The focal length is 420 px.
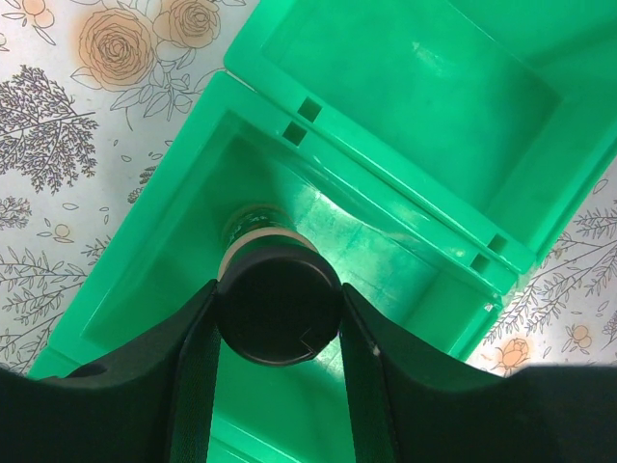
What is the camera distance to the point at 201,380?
65 mm

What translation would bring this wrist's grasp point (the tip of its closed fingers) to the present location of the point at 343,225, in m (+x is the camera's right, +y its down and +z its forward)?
(0.029, -0.024, 0.086)

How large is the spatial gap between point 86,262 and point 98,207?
3.1 cm

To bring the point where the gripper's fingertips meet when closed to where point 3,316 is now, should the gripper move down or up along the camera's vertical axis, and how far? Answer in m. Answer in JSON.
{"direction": "down", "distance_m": 0.027}

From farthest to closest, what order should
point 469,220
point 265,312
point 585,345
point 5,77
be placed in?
point 585,345
point 5,77
point 469,220
point 265,312

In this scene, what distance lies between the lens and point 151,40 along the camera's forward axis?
0.210m

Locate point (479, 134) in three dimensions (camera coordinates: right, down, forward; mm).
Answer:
(96, -54, 238)

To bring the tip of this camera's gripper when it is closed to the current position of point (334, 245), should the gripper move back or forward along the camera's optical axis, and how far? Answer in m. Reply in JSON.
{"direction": "forward", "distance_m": 0.087}

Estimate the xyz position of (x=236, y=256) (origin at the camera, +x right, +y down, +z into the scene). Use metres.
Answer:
(-0.022, 0.008, 0.125)

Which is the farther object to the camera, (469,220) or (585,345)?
(585,345)

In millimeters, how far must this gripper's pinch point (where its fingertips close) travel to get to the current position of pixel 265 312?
32

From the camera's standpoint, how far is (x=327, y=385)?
8.0cm

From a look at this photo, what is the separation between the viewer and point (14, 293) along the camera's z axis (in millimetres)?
218

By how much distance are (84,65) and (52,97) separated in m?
0.024

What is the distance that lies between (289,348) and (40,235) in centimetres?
17.3

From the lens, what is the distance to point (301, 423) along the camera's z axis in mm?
185

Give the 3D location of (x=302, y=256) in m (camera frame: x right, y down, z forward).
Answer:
(-0.002, 0.007, 0.117)

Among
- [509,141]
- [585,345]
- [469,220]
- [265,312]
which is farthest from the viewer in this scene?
[585,345]

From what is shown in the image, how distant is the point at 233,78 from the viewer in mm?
144

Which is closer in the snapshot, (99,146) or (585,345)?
(99,146)

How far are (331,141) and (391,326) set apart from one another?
0.254ft

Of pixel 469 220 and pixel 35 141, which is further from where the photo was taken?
pixel 35 141

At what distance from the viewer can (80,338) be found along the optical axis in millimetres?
148

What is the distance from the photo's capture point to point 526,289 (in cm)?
25.9

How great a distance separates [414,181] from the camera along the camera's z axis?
156 mm

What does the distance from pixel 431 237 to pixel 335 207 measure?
0.080 meters

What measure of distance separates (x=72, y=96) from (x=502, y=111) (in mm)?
233
